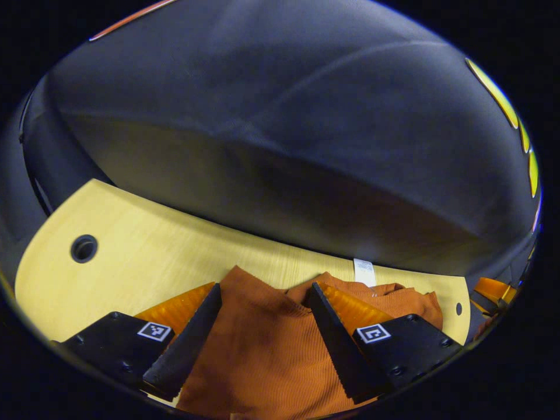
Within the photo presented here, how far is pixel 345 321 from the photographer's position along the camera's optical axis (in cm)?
8.7

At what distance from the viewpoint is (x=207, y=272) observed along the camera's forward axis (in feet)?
0.677

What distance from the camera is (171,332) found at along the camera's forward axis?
61mm

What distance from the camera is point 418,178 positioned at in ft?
0.364

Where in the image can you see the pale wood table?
[144,256]

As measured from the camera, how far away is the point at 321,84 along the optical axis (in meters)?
0.083

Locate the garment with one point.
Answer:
(273, 344)

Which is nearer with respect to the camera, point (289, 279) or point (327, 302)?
point (327, 302)

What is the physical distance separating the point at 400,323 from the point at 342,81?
0.502 ft

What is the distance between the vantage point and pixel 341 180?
0.128 metres

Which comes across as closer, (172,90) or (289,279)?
(172,90)

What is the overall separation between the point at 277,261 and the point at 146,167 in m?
0.202

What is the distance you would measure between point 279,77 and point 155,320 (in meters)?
0.176

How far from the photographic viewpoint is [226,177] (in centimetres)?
14.8

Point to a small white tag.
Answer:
[364,272]

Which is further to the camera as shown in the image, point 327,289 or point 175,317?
point 327,289

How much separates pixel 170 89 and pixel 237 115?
0.059 m

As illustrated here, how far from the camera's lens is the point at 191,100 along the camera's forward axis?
0.095 meters

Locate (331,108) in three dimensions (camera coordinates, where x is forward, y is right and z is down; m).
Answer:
(0.094, 0.031, -0.069)

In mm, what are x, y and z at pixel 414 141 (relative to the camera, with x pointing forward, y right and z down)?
(94, 91, -53)
